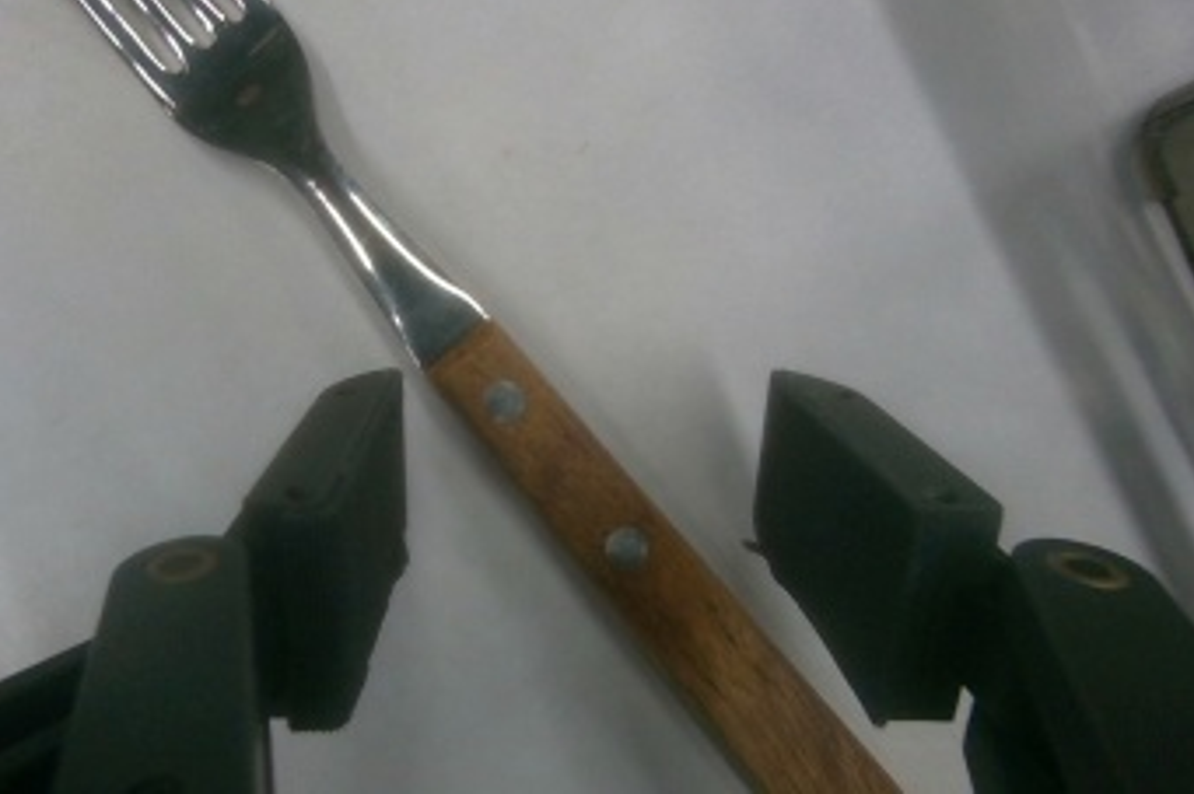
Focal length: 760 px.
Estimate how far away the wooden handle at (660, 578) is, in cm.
10.9
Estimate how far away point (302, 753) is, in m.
0.120
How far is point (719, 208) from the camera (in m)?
0.121
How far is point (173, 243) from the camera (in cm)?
12.3
